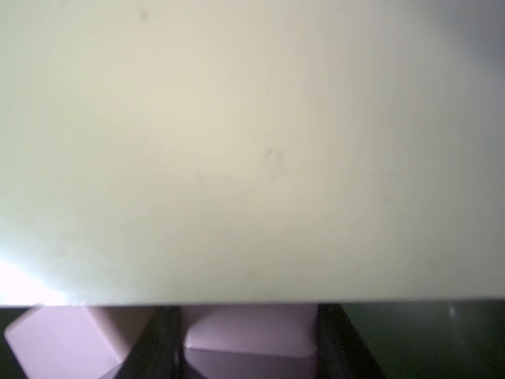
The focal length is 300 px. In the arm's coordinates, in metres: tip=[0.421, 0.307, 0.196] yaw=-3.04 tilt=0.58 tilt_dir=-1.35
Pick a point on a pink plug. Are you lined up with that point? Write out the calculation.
Pink plug: at (249, 357)
Where the gripper would land: (250, 332)
Error right in the picture ~ 0.000 m
Error up in the picture ~ -0.003 m
Picture right, in the arm's axes = (cos(yaw), sin(yaw)) = (cos(-3.04), sin(-3.04)) = (-0.995, -0.101)
Picture up, in the arm's axes = (-sin(yaw), cos(yaw)) = (0.101, -0.995)
Move = error right * picture right + error up * picture up = 0.000 * (-0.995, -0.101) + (-0.003) * (0.101, -0.995) = (0.000, 0.003) m
Goal = tip + move = (0.421, 0.307) + (0.000, 0.003) = (0.421, 0.310) m
Distance to move = sqrt(0.000**2 + 0.003**2) = 0.003 m
Lined up (within 0.02 m)? 0.003 < 0.02, so yes
